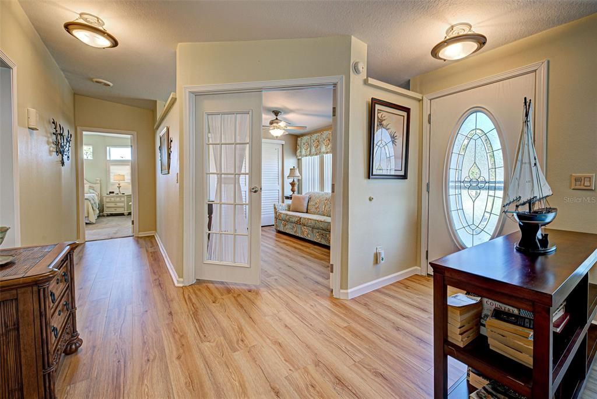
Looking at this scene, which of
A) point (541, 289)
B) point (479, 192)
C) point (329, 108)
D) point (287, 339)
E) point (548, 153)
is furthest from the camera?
point (329, 108)

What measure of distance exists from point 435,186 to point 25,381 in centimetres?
335

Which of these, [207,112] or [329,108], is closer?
[207,112]

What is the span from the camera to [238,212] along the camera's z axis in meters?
2.61

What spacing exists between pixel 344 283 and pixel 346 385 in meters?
1.07

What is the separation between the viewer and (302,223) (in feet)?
15.3

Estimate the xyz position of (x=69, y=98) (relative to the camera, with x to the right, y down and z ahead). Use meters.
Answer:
(-3.49, -1.54, 3.88)

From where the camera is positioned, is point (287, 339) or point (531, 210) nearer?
point (531, 210)

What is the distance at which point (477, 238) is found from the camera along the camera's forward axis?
8.56 feet

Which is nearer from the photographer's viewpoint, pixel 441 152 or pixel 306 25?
pixel 306 25

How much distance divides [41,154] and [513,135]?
449 centimetres

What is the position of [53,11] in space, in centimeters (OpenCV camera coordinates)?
(-198, -151, 206)

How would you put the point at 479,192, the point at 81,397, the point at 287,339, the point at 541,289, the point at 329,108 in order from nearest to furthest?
1. the point at 541,289
2. the point at 81,397
3. the point at 287,339
4. the point at 479,192
5. the point at 329,108

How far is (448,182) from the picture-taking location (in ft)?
9.11

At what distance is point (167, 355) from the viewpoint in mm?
1592

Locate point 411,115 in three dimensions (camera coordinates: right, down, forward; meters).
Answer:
(1.28, -0.96, 2.90)

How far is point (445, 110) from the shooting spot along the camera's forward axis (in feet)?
9.08

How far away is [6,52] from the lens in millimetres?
1771

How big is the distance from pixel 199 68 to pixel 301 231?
3079mm

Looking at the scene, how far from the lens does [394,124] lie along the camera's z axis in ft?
8.83

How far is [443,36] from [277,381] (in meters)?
2.97

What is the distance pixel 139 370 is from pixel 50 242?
7.44ft

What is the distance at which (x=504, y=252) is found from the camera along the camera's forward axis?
4.16 ft
